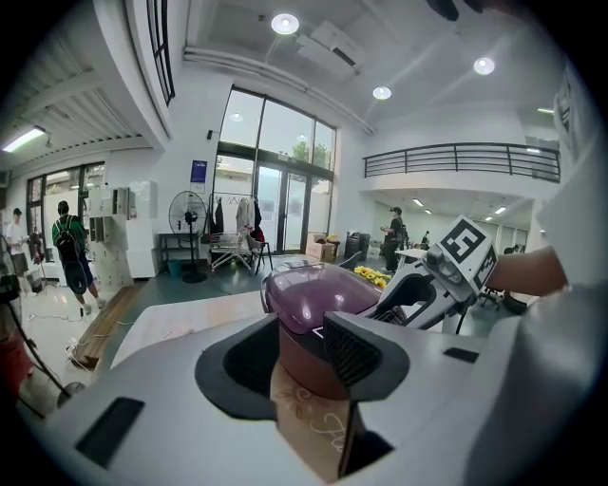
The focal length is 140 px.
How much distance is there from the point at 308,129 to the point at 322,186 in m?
1.854

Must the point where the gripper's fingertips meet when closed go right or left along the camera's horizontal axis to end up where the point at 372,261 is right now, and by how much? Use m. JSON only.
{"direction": "right", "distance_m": 2.341}

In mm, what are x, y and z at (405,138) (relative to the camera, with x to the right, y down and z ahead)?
(3308, -3321, 3280)

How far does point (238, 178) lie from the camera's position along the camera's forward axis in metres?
3.017

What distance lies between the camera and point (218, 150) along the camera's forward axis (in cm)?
256.0

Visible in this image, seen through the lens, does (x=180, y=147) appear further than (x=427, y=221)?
No

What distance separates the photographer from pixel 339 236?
15.700 feet

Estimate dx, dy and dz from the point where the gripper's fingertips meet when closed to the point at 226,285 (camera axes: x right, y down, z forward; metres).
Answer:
(-1.165, 0.608, 1.978)

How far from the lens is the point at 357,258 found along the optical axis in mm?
1449

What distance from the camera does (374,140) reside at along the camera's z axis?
4.177 m

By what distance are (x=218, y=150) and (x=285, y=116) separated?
2.180 metres

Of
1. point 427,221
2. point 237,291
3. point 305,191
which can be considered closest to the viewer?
point 237,291

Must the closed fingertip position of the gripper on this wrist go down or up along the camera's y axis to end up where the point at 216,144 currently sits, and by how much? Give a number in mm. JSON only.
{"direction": "up", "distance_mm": 2135}

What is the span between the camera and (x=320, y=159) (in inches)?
164.02

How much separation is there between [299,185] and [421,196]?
13.140ft

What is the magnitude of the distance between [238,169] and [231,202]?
0.827 metres

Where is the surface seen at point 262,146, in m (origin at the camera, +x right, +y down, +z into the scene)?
(-0.924, -2.440, 3.136)

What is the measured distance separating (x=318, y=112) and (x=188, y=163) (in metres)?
3.917

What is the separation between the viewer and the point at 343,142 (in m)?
4.060

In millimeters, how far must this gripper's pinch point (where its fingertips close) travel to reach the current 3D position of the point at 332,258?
4112

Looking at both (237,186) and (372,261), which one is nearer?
(237,186)

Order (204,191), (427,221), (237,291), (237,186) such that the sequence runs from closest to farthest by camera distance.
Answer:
(237,291) → (204,191) → (237,186) → (427,221)

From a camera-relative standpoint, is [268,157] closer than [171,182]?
No

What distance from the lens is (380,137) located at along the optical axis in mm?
3969

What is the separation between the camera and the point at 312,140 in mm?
3820

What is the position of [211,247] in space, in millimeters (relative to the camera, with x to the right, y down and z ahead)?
(-1764, 72, 2610)

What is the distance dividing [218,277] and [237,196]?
5.913 feet
